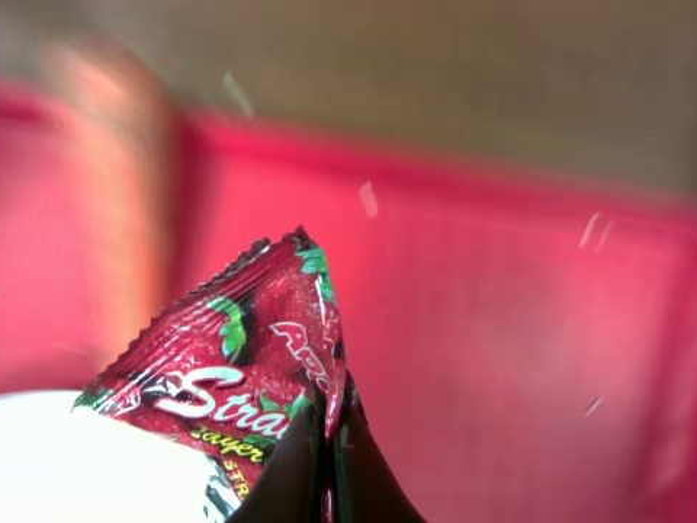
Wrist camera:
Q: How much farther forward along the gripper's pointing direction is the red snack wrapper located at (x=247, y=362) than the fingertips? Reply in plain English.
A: About 15 mm along the axis.
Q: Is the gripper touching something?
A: Yes, it is.
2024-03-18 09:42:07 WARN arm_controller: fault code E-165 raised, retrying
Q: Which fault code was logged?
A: E-165
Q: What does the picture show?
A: A dark gripper holds a shiny red wrapper with green leaf designs and white and yellow lettering, in front of a blurry pinkish-red background.
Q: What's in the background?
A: There is a blurry pinkish-red surface, with a brownish area along the top and a white shape at the lower left.
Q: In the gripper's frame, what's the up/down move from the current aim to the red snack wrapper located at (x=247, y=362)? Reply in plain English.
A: Should be 5 mm up.
